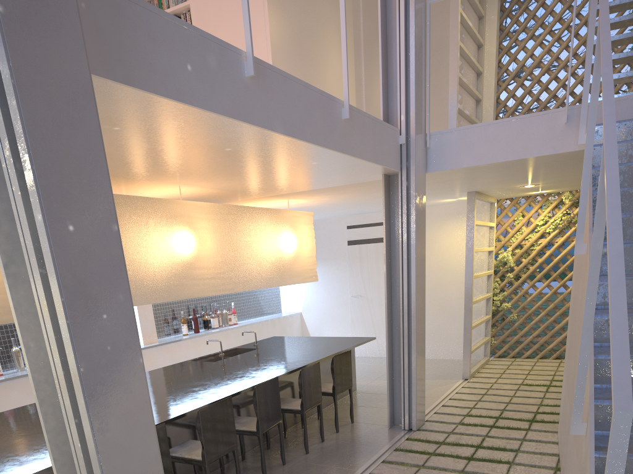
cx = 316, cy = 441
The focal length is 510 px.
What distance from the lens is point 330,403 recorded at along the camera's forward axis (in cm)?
326

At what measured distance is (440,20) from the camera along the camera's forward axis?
3637 mm

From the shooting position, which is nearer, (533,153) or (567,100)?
(567,100)

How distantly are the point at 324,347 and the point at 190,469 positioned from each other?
4.27 feet

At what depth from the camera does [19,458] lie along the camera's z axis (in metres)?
1.53

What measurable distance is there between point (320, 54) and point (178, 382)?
2.09 m

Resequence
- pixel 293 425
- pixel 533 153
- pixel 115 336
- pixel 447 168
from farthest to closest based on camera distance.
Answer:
pixel 293 425, pixel 447 168, pixel 533 153, pixel 115 336

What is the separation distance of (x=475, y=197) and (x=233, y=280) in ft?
5.77

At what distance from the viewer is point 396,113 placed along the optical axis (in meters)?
2.28

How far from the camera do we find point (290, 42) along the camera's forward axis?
8.65 feet

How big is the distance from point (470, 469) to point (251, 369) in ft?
3.91

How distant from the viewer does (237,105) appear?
4.28ft

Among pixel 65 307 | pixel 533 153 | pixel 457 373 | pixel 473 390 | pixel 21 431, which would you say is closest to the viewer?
pixel 65 307

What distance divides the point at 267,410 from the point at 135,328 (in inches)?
45.3

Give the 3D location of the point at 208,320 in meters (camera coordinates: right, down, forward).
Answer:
(-0.85, -0.95, 3.96)

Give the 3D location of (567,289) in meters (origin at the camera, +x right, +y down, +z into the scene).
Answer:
(1.95, -1.18, 3.95)

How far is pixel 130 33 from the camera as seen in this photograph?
1009 millimetres

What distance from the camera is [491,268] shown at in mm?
3963

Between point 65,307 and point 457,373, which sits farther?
point 457,373

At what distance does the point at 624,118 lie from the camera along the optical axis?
6.50 ft

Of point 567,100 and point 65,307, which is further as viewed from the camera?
point 567,100

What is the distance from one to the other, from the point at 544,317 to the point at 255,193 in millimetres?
5120

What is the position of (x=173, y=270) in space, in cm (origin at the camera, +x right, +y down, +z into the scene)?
(-63, -75, 223)
